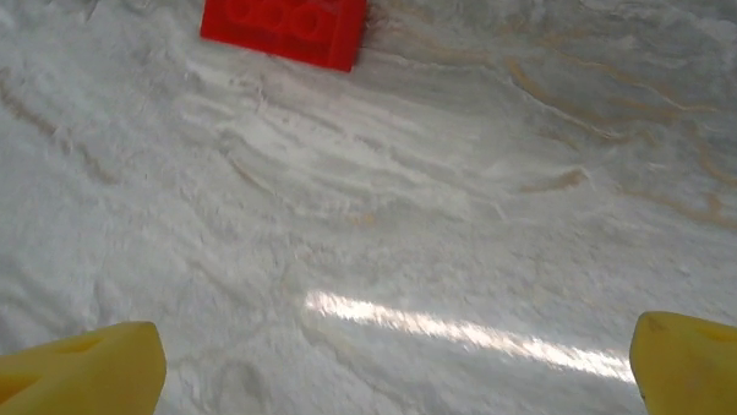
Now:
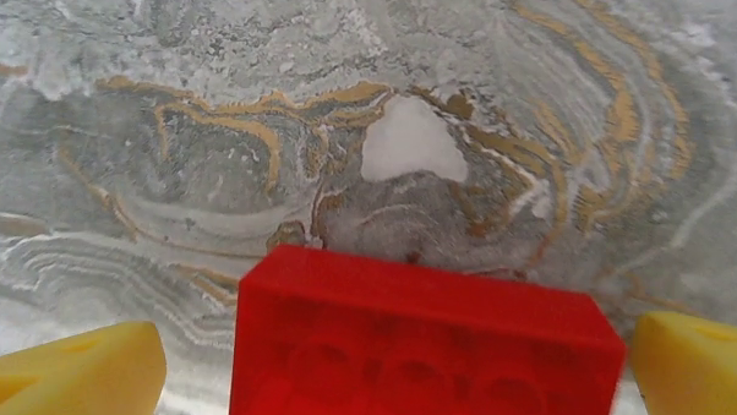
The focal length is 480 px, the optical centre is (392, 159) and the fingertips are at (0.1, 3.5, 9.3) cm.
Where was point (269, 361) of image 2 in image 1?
[219, 1]
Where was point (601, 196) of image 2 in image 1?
out of view
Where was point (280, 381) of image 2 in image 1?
[223, 12]
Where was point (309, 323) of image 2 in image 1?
out of view
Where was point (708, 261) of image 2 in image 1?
out of view
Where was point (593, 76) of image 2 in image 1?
out of view
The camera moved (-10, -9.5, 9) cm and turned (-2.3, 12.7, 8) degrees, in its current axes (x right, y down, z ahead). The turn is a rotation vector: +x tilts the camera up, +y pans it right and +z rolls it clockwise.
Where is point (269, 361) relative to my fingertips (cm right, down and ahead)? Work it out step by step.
In image 1: (219, 1)
Lens distortion: small
Without the rotation = (219, 1) rotated by (2.3, -12.7, -8) degrees = (57, -4)
Shift in y = -4 - 361 = -365 px
Pixels from centre = -4 - 159 = -163 px
Depth = (focal length * move down - pixels from centre * move ahead) / shift = (480 * (-9.5) - (-163) * 9) / (-365) = (-4560 - (-1467)) / (-365) = -3093 / (-365) = 8.5 cm
Right of the camera = (x - centre x) * depth / focal length = (269 - 392) * 8.5 / 480 = -2.2 cm
Down from the camera = (y - centre y) * depth / focal length = (361 - 159) * 8.5 / 480 = 3.6 cm
Offset = (right, down, depth) - fingertips = (-2.2, 3.6, 8.5) - (0.1, 3.5, 9.3) = (-2.3, 0.1, -0.8) cm
Would the fingertips close on that exact spot? maybe
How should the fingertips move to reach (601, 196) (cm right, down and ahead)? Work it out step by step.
In image 1: out of view, so can't triangulate
Depth ≈ 9.5 cm
Right of the camera = (x - centre x) * depth / focal length = (601 - 392) * 9.5 / 480 = 4.1 cm
Down from the camera = (y - centre y) * depth / focal length = (196 - 159) * 9.5 / 480 = 0.7 cm
Offset = (right, down, depth) - fingertips = (4.1, 0.7, 9.5) - (0.1, 3.5, 9.3) = (4.0, -2.8, 0.2) cm
Would the fingertips close on that exact spot? no
